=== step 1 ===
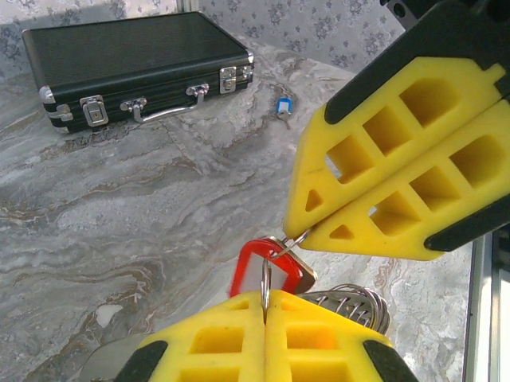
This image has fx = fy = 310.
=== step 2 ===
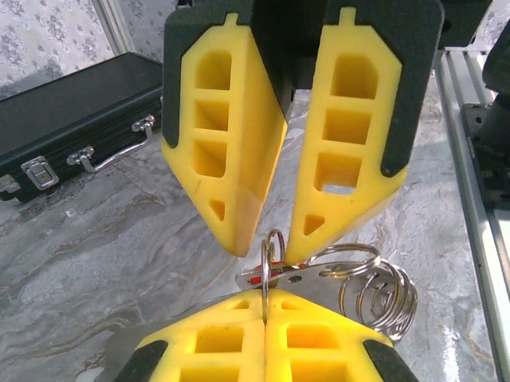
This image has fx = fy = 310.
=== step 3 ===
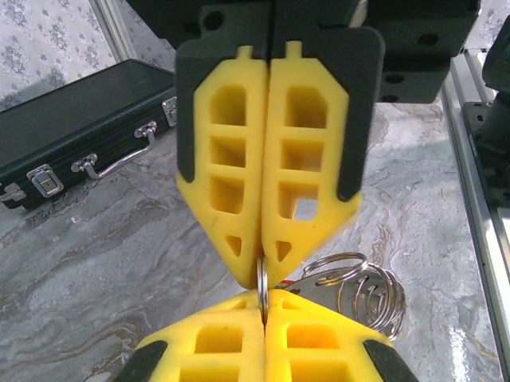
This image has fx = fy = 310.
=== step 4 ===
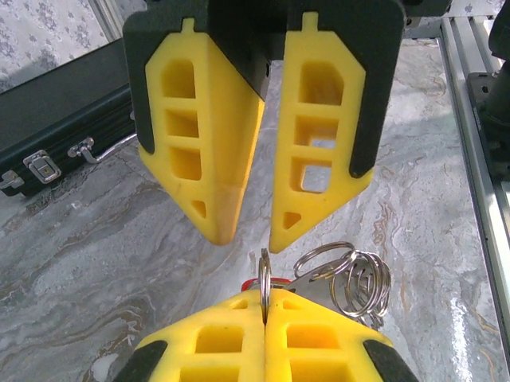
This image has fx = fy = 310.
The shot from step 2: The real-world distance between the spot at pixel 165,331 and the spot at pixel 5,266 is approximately 14.4 in.
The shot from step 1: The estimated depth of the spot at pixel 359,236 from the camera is 3.4 in.
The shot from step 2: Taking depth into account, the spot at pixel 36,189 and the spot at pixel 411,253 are 17.4 in apart.
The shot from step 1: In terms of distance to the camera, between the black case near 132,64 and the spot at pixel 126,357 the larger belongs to the black case near 132,64.
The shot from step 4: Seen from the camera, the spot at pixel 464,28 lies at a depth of 21.0 in.
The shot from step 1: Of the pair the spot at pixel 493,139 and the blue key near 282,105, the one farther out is the blue key near 282,105.
